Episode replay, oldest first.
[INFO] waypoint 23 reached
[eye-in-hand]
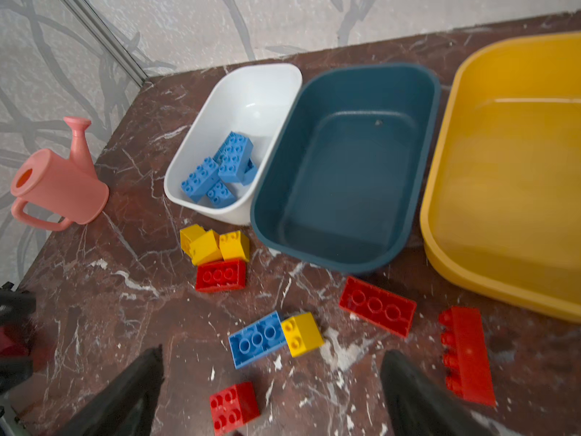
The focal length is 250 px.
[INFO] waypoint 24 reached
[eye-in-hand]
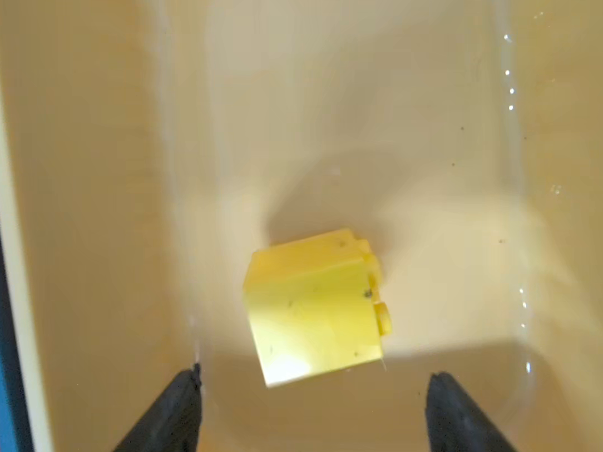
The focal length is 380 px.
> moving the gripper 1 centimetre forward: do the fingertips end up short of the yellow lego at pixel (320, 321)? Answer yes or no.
Yes.
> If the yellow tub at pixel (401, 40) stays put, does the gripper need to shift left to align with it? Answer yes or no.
No.
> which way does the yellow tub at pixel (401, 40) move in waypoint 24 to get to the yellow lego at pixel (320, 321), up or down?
Down.
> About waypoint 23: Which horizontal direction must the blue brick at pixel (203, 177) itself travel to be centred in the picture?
Right.
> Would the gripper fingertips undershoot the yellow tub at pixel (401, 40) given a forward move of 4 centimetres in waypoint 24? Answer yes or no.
Yes.
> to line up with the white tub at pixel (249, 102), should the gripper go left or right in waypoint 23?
Left.
